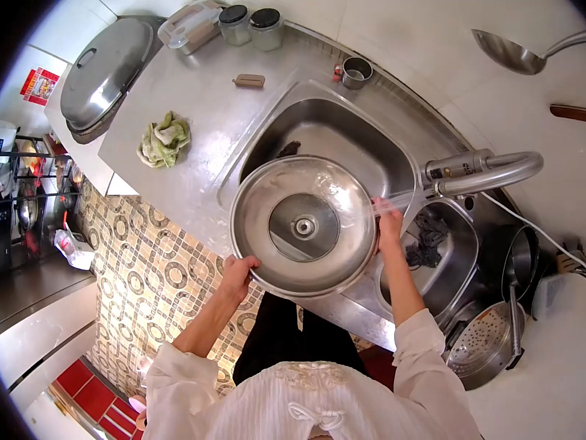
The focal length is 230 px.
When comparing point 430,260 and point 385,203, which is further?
point 430,260

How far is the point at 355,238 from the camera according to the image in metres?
0.487

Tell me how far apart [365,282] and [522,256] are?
22.31 inches

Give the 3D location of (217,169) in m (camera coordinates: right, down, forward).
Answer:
(-0.181, -0.121, 0.511)

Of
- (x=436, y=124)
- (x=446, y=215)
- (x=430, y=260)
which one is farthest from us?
(x=430, y=260)

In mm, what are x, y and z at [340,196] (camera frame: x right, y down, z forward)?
(114, -56, 532)

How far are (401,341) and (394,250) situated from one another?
0.607 feet

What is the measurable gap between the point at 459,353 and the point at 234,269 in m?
0.788

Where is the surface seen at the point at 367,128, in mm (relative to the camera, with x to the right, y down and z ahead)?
(184, -234, 520)

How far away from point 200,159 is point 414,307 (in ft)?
1.901

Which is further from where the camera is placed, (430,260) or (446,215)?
(430,260)

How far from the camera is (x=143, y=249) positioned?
1.348 meters

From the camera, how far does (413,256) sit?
646 mm

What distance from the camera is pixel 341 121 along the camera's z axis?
1.793 feet

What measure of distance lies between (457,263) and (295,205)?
58.2 centimetres

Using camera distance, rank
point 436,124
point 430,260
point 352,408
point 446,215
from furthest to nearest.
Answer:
point 430,260 → point 446,215 → point 436,124 → point 352,408

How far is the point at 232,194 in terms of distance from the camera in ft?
1.670

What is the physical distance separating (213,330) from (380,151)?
57.5cm

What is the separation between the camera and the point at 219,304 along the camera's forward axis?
375 millimetres

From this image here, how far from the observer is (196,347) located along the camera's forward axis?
32.9 centimetres

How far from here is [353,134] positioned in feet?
1.856

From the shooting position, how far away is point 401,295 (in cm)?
38.4
